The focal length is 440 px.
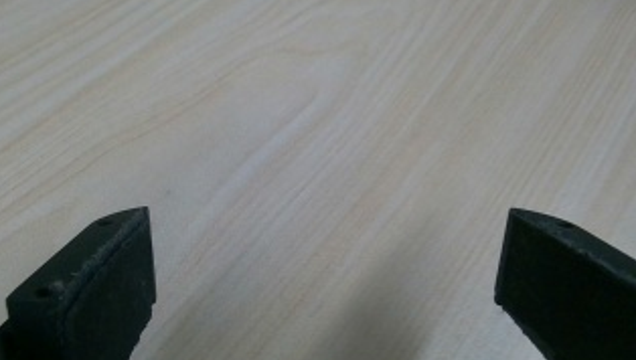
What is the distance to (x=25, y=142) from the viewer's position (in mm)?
134

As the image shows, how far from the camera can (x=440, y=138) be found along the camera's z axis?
0.518 feet

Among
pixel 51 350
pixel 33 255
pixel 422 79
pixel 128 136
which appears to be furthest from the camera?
pixel 422 79

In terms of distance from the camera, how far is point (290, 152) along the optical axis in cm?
14.6

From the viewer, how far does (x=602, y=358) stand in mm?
73

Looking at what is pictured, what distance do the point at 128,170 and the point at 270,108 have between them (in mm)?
52

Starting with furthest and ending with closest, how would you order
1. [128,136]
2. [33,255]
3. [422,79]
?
[422,79] → [128,136] → [33,255]

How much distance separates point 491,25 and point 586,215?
0.087 m

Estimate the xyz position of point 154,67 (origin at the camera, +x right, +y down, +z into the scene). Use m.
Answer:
(-0.058, -0.040, 0.155)

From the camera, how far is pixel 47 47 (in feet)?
0.502

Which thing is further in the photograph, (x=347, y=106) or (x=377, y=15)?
(x=377, y=15)

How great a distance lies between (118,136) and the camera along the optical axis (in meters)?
0.140

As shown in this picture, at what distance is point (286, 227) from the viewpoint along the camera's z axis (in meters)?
0.133

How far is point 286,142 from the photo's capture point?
148mm

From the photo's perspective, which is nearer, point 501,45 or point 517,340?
point 517,340

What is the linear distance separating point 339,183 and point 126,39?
0.095m

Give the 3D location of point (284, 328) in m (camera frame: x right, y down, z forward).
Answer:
(-0.009, 0.041, 0.119)

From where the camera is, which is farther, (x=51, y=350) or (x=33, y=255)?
(x=33, y=255)

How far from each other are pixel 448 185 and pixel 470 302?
3.9 cm

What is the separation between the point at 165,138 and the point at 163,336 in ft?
0.208

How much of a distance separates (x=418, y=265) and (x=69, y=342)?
0.323ft

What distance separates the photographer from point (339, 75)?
16.5cm

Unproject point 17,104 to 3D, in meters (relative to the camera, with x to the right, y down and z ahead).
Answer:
(-0.100, -0.025, 0.140)
